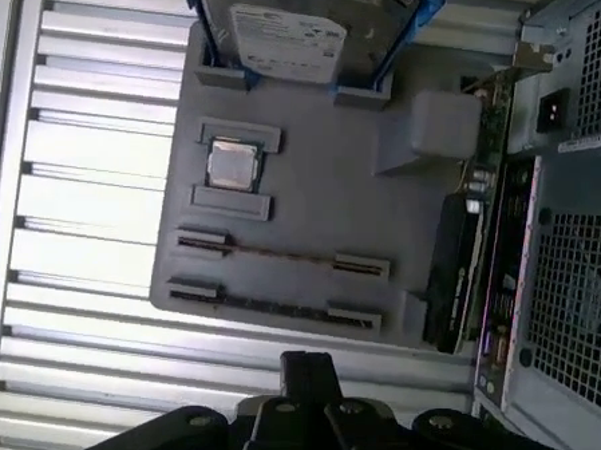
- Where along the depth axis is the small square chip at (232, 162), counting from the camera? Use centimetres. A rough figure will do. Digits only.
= 35
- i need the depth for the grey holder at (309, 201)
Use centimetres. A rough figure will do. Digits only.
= 37
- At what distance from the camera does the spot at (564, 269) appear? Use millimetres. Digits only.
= 284
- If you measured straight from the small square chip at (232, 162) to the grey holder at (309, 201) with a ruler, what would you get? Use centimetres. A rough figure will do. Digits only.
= 6
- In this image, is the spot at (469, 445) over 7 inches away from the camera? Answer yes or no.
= No.
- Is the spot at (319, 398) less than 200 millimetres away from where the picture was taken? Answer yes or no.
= Yes.
